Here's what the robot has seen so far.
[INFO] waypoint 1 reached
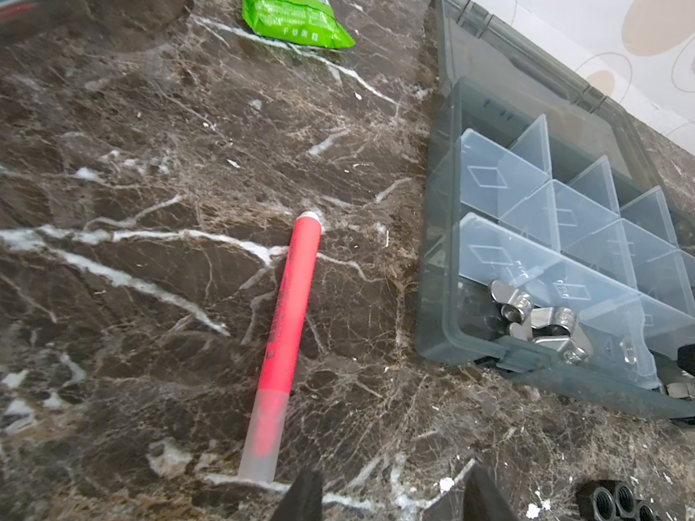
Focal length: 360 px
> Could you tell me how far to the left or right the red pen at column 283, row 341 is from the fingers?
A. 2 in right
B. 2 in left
B
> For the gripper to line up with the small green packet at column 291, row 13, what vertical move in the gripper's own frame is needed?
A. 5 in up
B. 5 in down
A
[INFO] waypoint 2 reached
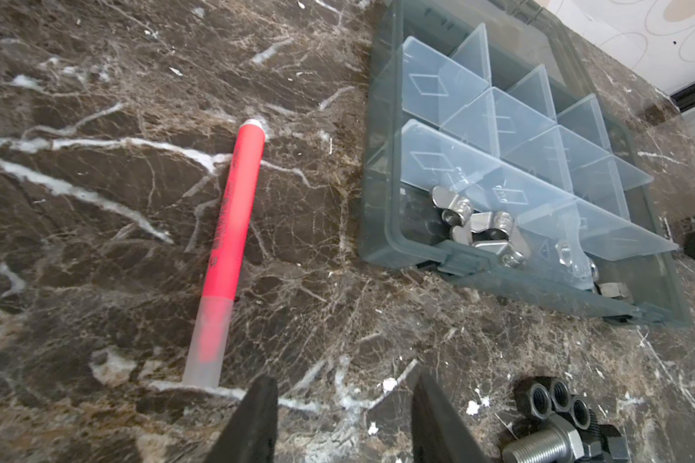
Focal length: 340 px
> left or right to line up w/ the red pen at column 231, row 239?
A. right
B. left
B
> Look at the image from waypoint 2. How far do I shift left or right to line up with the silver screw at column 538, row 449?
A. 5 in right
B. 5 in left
A
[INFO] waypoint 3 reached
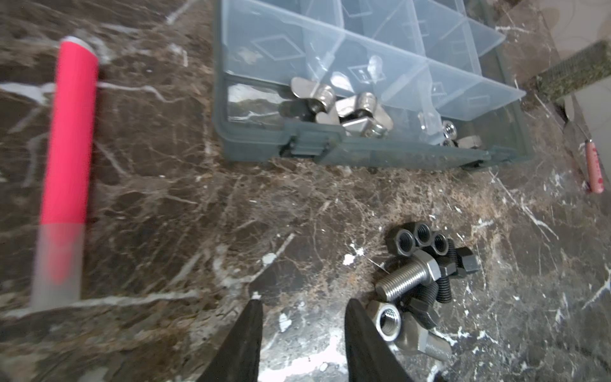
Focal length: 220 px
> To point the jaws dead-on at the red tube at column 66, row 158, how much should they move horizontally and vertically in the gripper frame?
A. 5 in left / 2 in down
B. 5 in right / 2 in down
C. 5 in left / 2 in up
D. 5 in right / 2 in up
C
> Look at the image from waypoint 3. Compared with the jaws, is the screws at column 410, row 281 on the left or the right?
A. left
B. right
B
